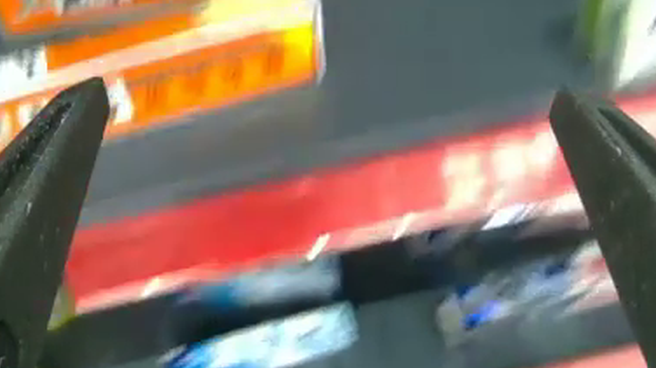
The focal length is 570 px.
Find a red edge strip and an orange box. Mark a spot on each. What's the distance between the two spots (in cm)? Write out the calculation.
Red edge strip: pixel (356, 204), depth ≈ 28.6 cm
Orange box: pixel (189, 61), depth ≈ 28.6 cm
Gap across the image ≈ 11.1 cm
Depth gap = 28.6 - 28.6 = 0.0 cm
Distance = √(gap across the image² + depth gap²) = √(11.1² + 0.0²) = 11.1 cm
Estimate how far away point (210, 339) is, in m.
0.627
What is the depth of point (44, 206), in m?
0.095
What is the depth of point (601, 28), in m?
0.283
